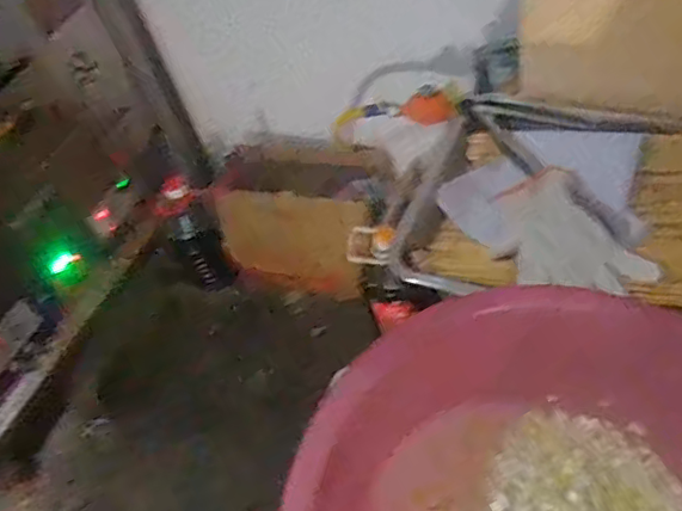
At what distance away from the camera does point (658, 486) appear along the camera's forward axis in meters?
0.47

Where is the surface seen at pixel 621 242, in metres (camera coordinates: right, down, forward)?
(0.276, -0.012, 0.670)

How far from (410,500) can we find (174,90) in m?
1.48

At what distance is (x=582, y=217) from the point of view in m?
0.68

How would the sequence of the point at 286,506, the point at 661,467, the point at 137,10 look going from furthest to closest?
the point at 137,10 > the point at 661,467 > the point at 286,506

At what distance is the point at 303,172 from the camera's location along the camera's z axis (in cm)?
176.4

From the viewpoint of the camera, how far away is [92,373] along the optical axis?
1.62m

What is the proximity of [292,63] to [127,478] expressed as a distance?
106.3cm

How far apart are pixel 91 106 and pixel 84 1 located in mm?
234

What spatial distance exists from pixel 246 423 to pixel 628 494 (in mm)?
1212

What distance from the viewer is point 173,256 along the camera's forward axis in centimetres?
173.3

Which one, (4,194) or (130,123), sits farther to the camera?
(130,123)

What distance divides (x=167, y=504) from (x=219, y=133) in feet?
3.07

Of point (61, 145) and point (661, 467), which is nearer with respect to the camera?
point (661, 467)

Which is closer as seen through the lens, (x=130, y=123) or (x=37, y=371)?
(x=37, y=371)

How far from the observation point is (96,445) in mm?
1587

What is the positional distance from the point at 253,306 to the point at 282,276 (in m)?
0.13

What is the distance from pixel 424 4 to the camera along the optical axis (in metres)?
1.40

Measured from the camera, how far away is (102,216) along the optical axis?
1.64 m

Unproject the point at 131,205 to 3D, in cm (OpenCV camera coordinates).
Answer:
(-52.7, -12.5, 170.2)

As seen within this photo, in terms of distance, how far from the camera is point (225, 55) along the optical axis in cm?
166.5

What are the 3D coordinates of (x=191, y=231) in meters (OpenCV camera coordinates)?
(-0.376, -0.062, 1.703)

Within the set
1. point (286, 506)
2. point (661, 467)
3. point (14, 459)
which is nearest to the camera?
point (286, 506)
